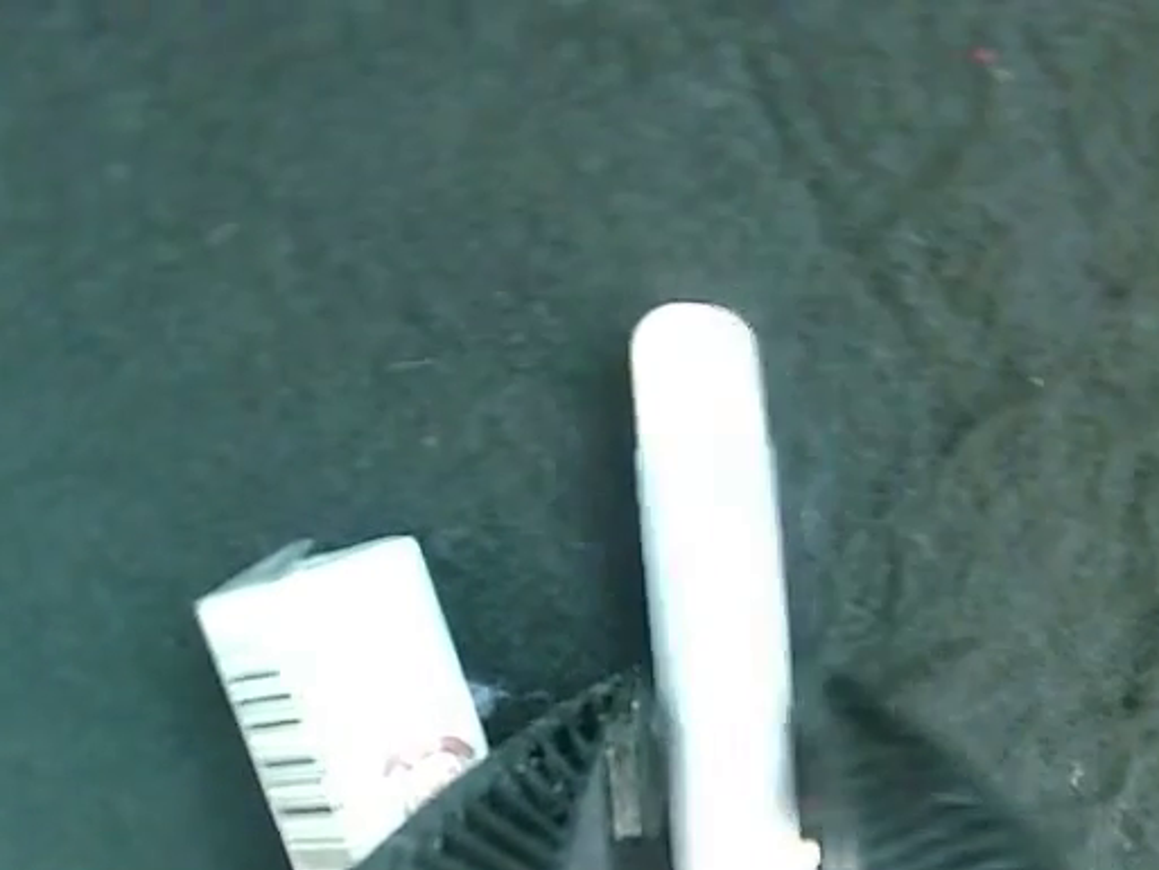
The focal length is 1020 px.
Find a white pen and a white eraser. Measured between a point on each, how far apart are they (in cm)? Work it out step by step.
White pen: pixel (710, 588), depth ≈ 12.9 cm
White eraser: pixel (342, 690), depth ≈ 13.6 cm
Gap in the image plane ≈ 5.1 cm
Depth gap = 13.6 - 12.9 = 0.7 cm
Straight-line distance = √(gap in the image plane² + depth gap²) = √(5.1² + 0.7²) = 5.1 cm
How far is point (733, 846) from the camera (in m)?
0.131
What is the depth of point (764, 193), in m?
0.144
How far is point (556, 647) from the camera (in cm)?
15.5
